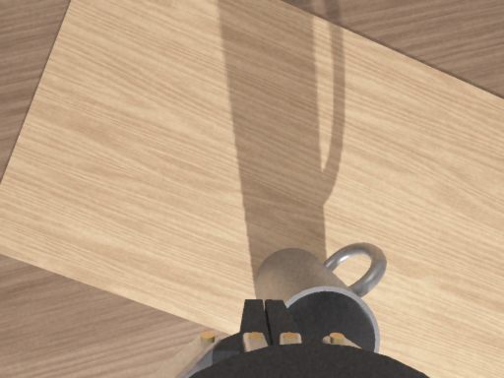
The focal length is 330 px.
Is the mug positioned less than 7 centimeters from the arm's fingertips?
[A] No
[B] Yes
A
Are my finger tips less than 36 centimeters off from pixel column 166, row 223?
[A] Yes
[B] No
A
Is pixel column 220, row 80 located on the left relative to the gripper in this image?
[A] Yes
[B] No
A
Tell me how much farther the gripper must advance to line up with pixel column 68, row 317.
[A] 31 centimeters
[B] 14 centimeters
B
